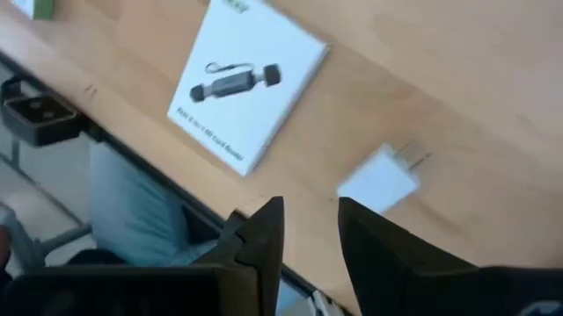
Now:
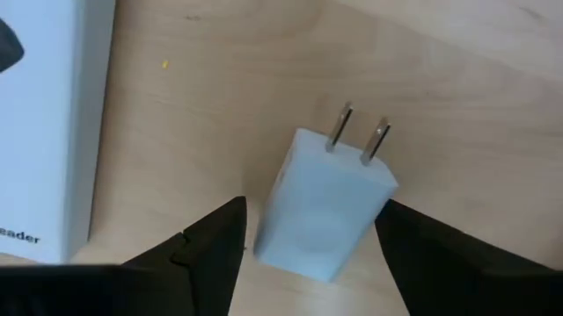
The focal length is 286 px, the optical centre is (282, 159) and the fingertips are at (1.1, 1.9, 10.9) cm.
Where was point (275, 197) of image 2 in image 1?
[356, 172]
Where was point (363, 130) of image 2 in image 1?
[416, 154]
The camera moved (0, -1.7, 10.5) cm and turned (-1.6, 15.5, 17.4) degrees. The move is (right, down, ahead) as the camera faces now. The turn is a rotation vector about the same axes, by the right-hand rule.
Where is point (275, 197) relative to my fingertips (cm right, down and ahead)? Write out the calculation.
Match in image 1: (356, 172)
Lens distortion: small
Without the rotation = (356, 172) rotated by (1.6, -15.5, -17.4) degrees = (277, 153)
Disparity in y = 153 − 197 = -44 px
Pixels from centre = 153 − 159 = -6 px
Depth = (focal length × move down − pixels from centre × move ahead) / disparity = (286 × (-1.7) − (-6) × 10.5) / (-44) = (-486.2 − (-63)) / (-44) = -423.2 / (-44) = 9.6 cm
Right of the camera = (x − centre x) × depth / focal length = (275 − 282) × 9.6 / 286 = -0.2 cm
Down from the camera = (y − centre y) × depth / focal length = (197 − 159) × 9.6 / 286 = 1.3 cm
Offset = (right, down, depth) − fingertips = (-0.2, 1.3, 9.6) − (1.1, 1.9, 10.9) = (-1.3, -0.6, -1.3) cm
Between the fingers? yes
